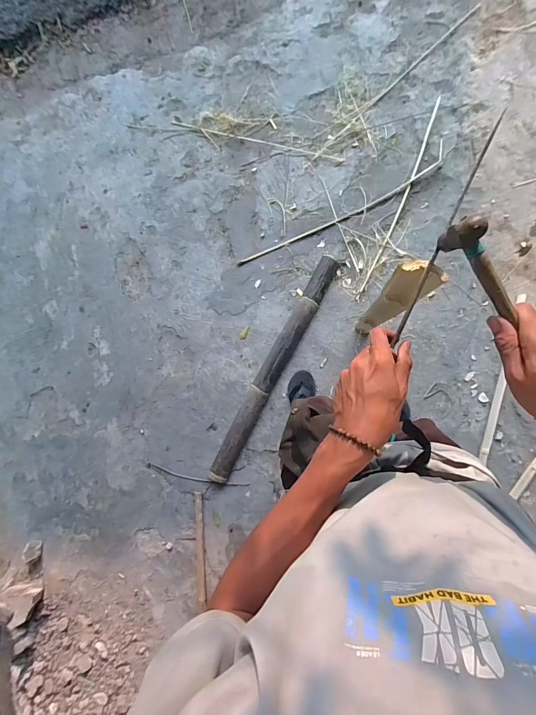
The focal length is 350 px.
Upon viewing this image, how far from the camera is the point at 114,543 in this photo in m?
1.754

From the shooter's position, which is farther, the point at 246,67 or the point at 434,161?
the point at 246,67

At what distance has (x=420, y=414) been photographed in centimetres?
141.4

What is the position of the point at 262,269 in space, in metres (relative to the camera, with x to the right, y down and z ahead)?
(-0.018, -0.401, 1.636)

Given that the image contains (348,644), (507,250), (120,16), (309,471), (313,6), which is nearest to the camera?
(348,644)

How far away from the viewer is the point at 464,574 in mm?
251

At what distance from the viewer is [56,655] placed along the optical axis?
5.934 ft

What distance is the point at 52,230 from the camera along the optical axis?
1.947 m

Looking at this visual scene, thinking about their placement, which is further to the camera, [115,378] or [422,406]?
[115,378]

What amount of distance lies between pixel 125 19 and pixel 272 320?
182.9cm

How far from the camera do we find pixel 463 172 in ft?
4.779

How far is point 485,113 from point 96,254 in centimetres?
192.0

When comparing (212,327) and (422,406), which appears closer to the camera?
(422,406)

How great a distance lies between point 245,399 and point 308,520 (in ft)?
3.988

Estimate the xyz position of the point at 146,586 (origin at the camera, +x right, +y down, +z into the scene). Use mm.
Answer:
(-571, 1099, 1677)

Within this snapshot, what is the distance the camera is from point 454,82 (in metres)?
1.526

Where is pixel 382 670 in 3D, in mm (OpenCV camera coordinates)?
(65, 175, 186)

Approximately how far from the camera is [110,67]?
2001 mm

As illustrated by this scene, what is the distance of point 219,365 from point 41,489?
123.4 centimetres

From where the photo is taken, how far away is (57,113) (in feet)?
6.786

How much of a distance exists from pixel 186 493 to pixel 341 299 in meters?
1.143

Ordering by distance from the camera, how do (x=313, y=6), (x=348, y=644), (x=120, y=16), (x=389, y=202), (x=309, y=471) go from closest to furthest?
(x=348, y=644) < (x=309, y=471) < (x=389, y=202) < (x=313, y=6) < (x=120, y=16)

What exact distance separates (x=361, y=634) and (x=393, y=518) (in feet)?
0.462
